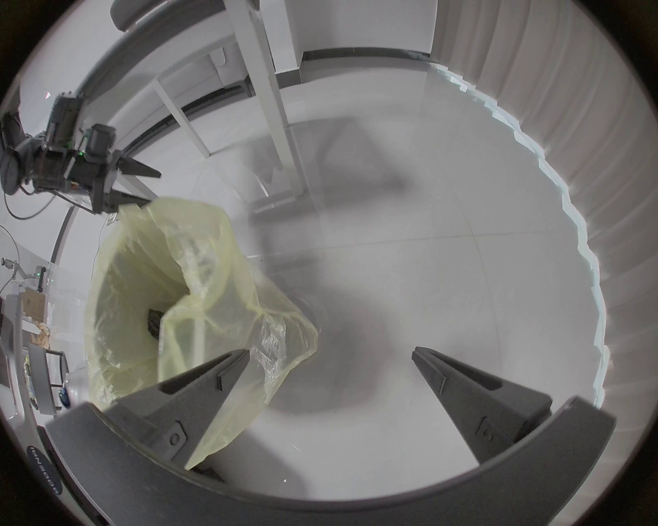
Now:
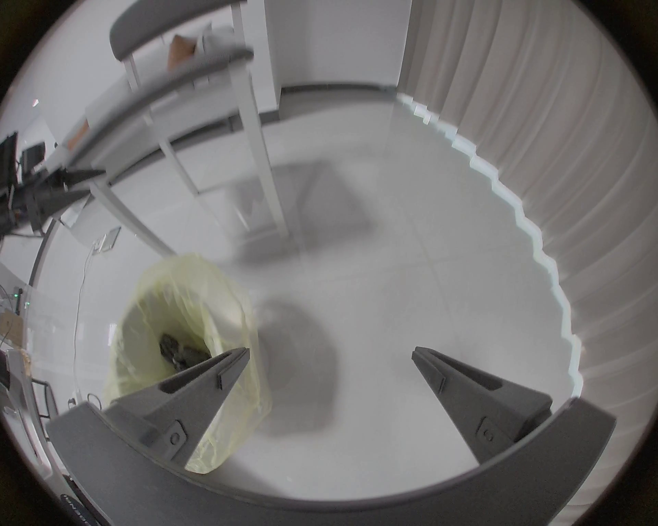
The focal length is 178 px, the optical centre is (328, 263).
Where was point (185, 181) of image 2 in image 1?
[196, 142]
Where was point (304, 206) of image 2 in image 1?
[325, 162]
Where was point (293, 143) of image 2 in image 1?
[315, 102]
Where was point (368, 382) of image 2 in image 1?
[390, 374]
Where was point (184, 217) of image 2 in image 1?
[194, 179]
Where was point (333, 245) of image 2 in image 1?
[358, 204]
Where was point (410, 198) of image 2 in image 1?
[449, 160]
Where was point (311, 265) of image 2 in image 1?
[330, 226]
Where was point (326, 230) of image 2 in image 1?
[350, 188]
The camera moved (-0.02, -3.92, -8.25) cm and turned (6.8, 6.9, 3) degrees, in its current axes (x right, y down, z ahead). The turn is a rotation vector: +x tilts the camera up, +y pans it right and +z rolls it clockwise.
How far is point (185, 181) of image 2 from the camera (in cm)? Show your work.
In image 1: (196, 142)
Lens distortion: too large to triangulate
Estimated depth ≈ 55.3 cm
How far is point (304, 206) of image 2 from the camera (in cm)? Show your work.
In image 1: (325, 162)
Lens distortion: too large to triangulate
Estimated depth ≈ 57.1 cm
